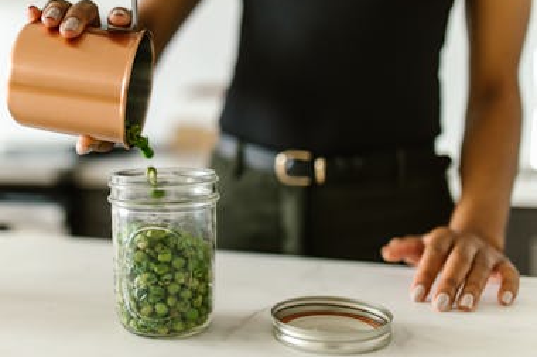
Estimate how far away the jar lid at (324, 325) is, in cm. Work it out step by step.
Edges: (271, 321), (392, 328)
True span ≈ 11.5 cm
Apparent span = √((392 − 271)² + (328 − 321)²) = 121 px
Focal length ≈ 710 px
Distance from the camera = focal length × true span ÷ apparent span = 710 × 11.5 ÷ 121 = 67.5 cm
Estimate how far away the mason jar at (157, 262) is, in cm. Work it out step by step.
Edges: (163, 167), (163, 337)
True span ≈ 15.8 cm
Apparent span = 337 − 167 = 170 px
Distance from the camera = focal length × true span ÷ apparent span = 710 × 15.8 ÷ 170 = 66.0 cm
